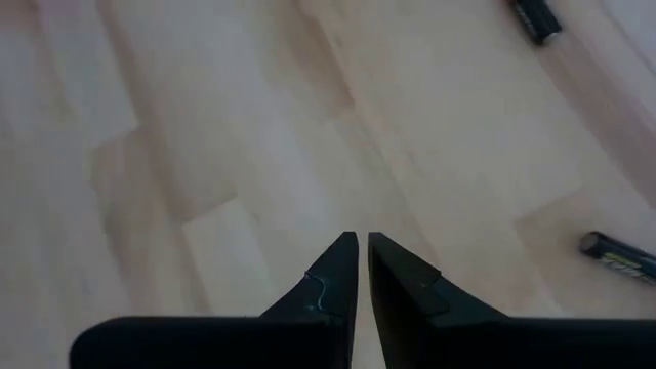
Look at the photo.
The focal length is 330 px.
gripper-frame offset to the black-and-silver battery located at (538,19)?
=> 0.110 metres right; 0.079 metres up; 0.117 metres forward
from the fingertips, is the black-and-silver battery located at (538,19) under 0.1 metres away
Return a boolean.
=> false
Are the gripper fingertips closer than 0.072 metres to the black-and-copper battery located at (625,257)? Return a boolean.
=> false
